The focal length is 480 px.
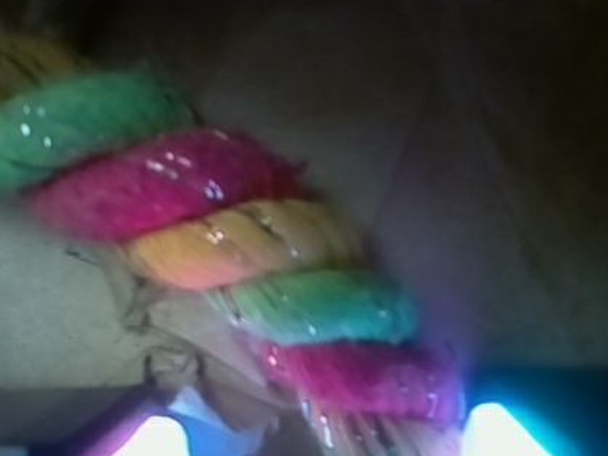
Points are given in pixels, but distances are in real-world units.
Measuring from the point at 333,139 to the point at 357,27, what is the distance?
17mm

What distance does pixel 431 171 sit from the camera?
2.70 inches

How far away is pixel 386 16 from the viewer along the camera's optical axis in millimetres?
70

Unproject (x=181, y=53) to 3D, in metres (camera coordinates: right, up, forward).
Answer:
(-0.018, 0.025, 0.070)

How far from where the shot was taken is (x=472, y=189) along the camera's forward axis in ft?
0.22

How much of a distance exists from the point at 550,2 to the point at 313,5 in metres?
0.04

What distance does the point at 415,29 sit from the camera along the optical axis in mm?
70

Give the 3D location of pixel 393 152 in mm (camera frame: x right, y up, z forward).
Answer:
(13, 11, 69)

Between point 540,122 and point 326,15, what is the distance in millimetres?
35

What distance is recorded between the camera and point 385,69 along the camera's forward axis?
70 mm

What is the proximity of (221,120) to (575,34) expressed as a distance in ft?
0.18

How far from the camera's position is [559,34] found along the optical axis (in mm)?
71

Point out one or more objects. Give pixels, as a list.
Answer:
- rope (297, 255)

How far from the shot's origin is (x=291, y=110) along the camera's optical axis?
6.9 cm

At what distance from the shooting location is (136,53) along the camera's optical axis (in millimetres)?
70
